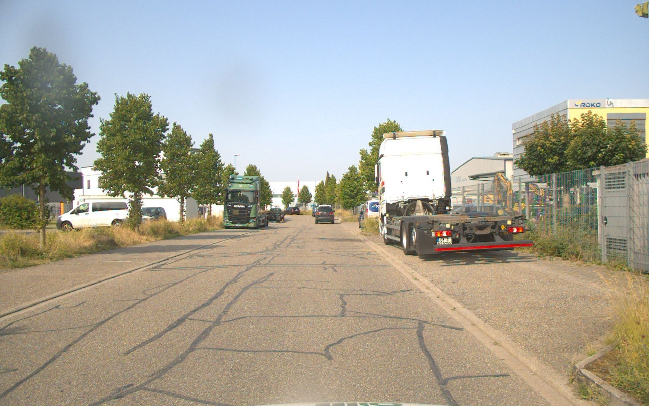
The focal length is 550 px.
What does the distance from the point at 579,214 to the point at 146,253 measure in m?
14.0

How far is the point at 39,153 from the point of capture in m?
15.4

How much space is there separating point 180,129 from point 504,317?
26.9 metres

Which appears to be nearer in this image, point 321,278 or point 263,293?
point 263,293

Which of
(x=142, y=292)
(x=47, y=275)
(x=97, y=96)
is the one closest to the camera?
(x=142, y=292)

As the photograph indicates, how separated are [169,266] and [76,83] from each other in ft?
20.2

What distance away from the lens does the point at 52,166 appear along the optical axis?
596 inches

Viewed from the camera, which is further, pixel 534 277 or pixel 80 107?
pixel 80 107

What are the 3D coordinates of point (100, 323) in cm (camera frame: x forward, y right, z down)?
(711, -299, 154)

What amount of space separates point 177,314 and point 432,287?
15.0 ft

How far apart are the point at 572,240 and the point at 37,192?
49.4ft

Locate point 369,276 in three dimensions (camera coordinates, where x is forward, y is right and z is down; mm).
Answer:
(11409, 834, 1525)

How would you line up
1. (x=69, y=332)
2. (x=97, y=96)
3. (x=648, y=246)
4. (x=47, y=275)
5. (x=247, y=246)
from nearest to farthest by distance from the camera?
(x=69, y=332) < (x=648, y=246) < (x=47, y=275) < (x=97, y=96) < (x=247, y=246)

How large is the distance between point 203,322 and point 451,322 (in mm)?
3163

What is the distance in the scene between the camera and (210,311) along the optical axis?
25.0ft

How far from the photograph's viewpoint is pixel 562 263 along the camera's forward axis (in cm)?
1216

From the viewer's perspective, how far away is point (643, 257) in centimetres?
1074

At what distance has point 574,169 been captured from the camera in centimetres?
1640

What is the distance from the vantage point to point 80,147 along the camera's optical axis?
1619cm

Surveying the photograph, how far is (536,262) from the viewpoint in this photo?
12.5 meters

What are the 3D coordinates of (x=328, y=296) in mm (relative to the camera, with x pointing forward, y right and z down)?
(8823, -20, 1495)

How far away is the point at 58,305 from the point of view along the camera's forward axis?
856cm

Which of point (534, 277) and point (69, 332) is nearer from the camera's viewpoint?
point (69, 332)
